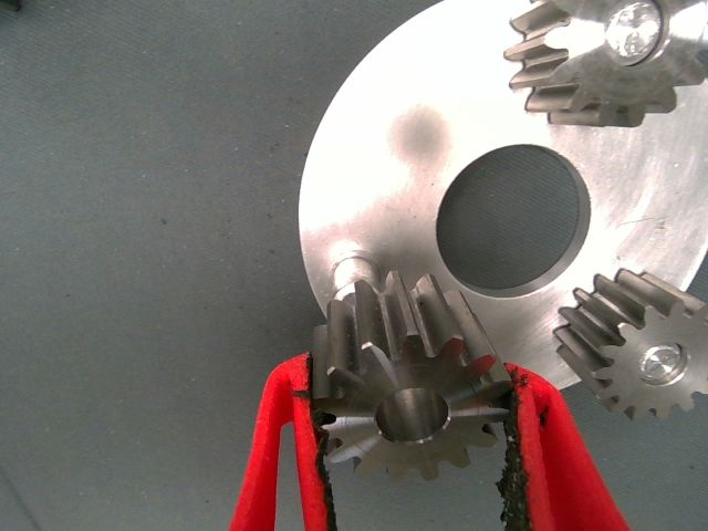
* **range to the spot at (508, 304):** 6.0 inches.
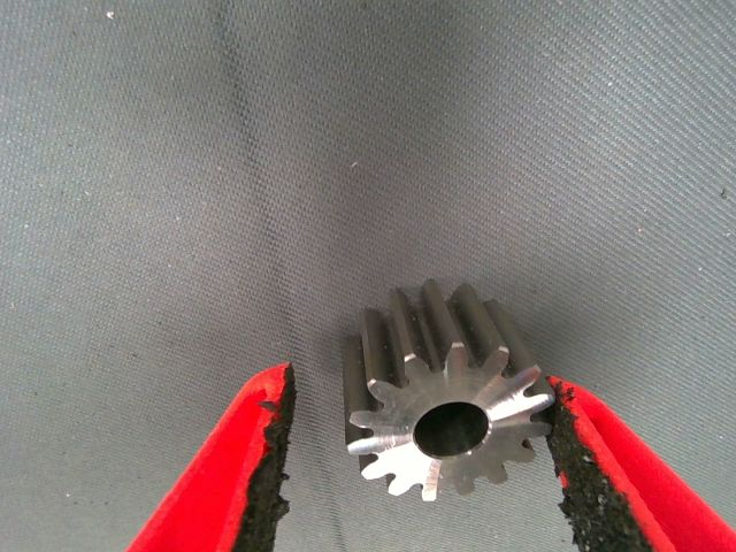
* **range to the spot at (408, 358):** 3.0 inches.
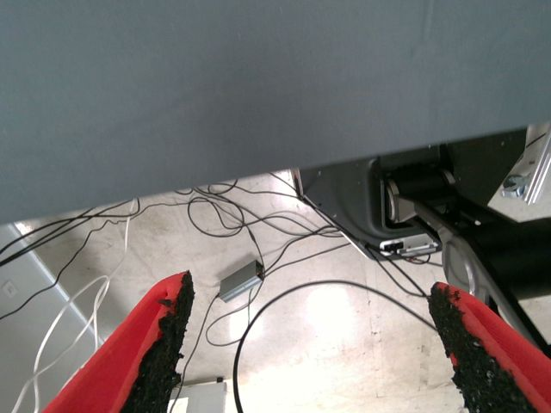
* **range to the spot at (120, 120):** 9.1 inches.
